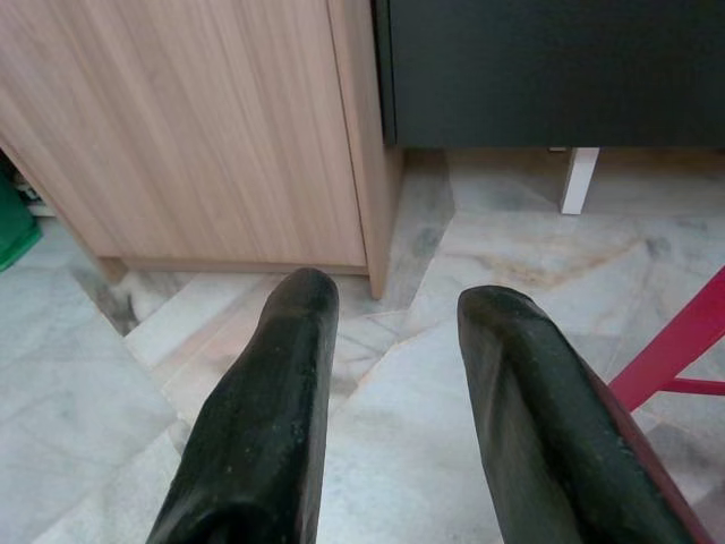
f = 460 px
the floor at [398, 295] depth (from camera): 33.7 inches
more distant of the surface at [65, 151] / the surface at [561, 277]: the surface at [561, 277]
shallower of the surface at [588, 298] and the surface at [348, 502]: the surface at [348, 502]
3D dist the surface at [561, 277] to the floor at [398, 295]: 11.9 inches
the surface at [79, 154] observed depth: 28.0 inches
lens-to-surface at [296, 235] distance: 30.1 inches
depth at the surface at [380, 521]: 23.7 inches
